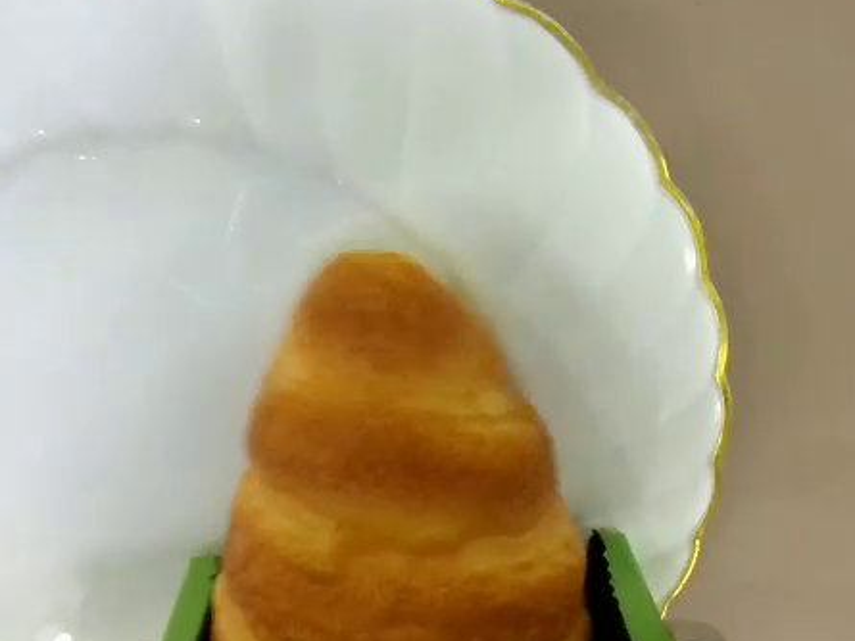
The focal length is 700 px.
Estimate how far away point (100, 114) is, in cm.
10.0
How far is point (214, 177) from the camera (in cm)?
10.7
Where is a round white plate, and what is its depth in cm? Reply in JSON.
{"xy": [27, 300], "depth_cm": 11.5}
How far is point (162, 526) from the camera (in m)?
0.135
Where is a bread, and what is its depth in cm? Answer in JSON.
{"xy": [396, 546], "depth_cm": 9.7}
